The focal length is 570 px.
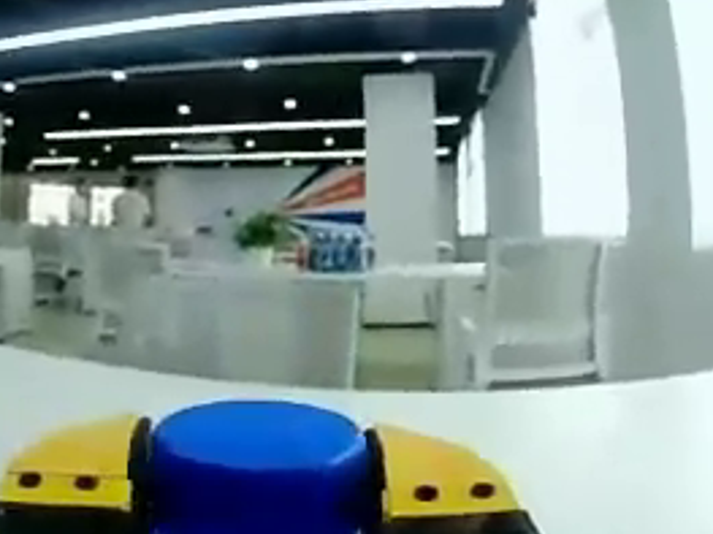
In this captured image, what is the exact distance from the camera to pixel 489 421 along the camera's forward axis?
709mm

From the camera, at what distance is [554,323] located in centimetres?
202.3

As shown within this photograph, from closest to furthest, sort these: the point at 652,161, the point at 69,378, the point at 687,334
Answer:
the point at 69,378 < the point at 687,334 < the point at 652,161

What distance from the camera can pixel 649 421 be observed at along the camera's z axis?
63.4 centimetres

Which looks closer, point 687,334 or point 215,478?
point 215,478

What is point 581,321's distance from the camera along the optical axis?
2020mm

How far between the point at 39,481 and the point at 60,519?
0.035 ft

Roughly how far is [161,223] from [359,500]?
478.3 cm

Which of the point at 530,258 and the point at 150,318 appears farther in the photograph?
the point at 530,258

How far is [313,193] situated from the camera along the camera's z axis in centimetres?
454.2

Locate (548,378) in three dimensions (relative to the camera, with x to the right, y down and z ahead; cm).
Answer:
(69.5, 41.7, 197.4)

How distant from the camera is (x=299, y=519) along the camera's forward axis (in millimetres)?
92

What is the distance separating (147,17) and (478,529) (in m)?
4.076

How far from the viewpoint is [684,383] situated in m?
0.766

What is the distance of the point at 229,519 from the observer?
0.296 ft

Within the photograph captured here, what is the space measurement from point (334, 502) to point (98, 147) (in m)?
5.099

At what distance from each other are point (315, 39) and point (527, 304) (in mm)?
3082

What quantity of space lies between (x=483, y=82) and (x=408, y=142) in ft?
3.394

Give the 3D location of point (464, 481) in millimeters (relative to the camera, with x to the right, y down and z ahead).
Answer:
(19, 37, 92)

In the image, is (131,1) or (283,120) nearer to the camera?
(131,1)

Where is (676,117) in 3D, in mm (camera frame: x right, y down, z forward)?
(1214, -480, 1860)

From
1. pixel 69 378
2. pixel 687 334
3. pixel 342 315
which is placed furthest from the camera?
pixel 687 334

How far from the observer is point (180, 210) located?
4.594 metres
